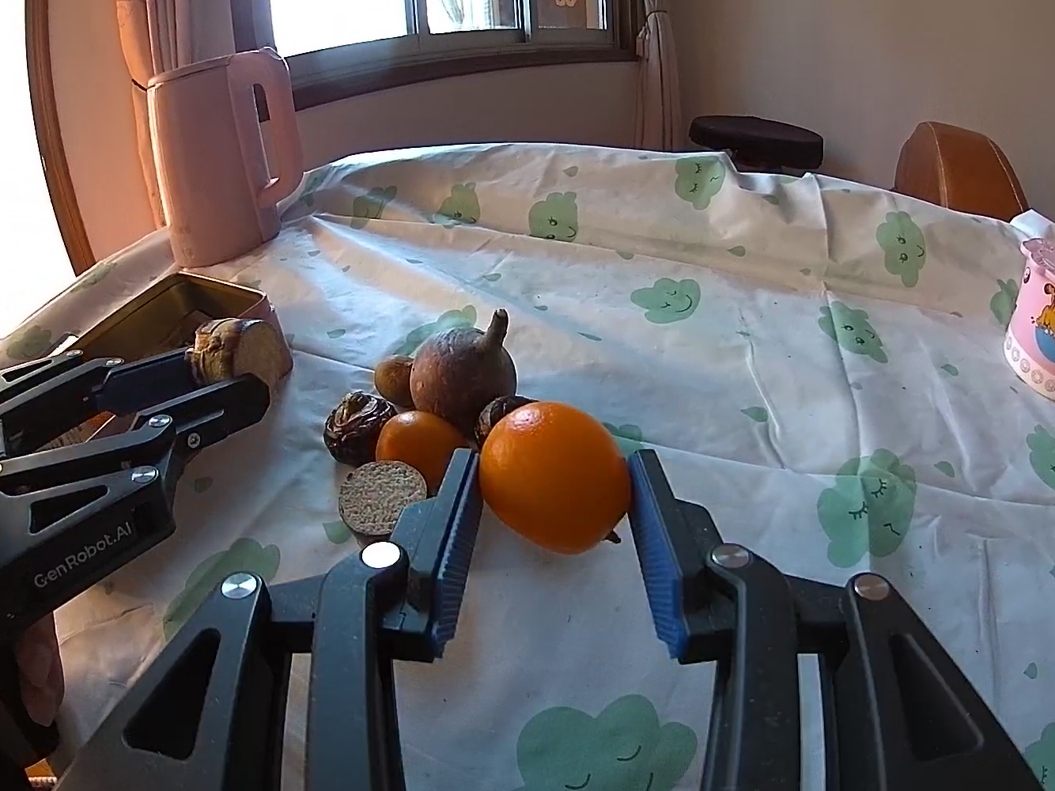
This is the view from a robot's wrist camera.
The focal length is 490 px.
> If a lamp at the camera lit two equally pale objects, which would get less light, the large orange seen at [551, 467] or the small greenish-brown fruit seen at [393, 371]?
The small greenish-brown fruit.
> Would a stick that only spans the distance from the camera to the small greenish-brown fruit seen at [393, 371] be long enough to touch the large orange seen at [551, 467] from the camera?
Yes.
